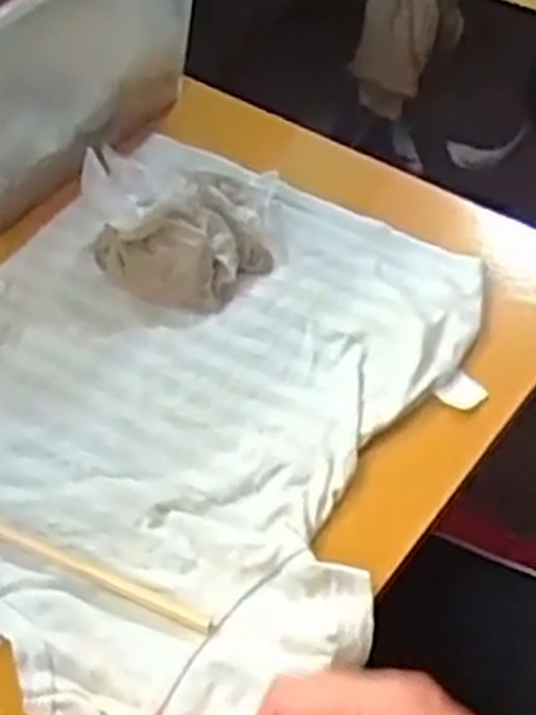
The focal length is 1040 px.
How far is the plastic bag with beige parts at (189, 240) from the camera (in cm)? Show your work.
Edges: (82, 194), (271, 194)
Actual size ≈ 10.3 cm
Size in the image = 271 − 82 = 189 px
Distance from the camera = focal length × actual size ÷ size in the image = 1040 × 10.3 ÷ 189 = 56.7 cm
